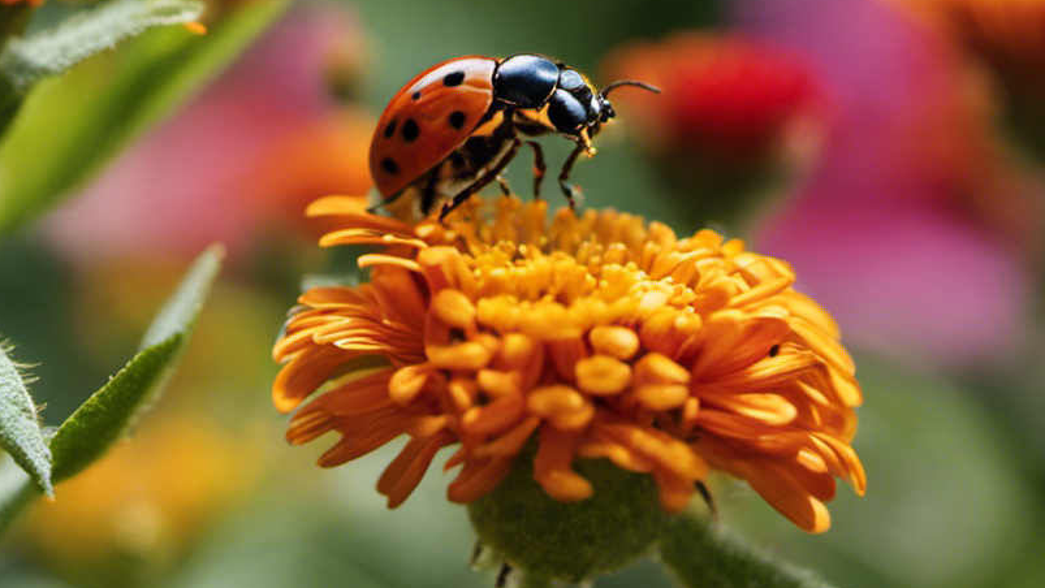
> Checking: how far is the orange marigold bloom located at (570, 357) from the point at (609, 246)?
0.7 cm.
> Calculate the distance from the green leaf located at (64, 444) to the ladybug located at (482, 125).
1.9 cm.
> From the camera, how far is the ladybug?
7.7 cm.
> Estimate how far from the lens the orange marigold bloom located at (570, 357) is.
6.1 cm.
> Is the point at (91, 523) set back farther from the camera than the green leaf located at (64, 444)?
Yes.
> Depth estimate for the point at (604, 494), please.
6.4 cm.
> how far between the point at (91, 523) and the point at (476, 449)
4.0 cm.
